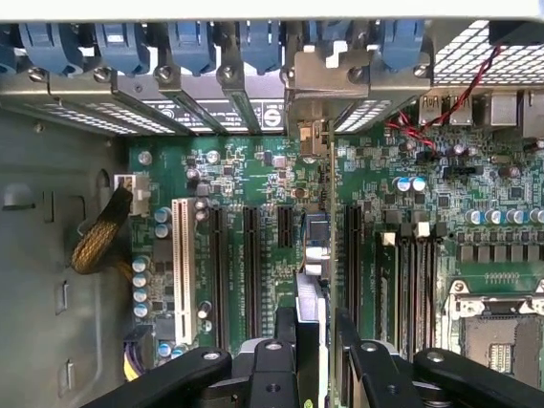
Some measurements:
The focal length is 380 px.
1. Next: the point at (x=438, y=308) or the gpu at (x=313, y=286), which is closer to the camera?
It's the gpu at (x=313, y=286).
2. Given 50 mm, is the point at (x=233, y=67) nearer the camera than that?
No
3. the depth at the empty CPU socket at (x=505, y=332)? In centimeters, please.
22.9 cm.
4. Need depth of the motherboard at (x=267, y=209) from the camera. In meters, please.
The depth is 0.232 m.
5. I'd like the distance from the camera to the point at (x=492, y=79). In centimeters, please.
18.2 cm, roughly.
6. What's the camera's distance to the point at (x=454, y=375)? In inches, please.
The camera is 3.6 in from the point at (x=454, y=375).
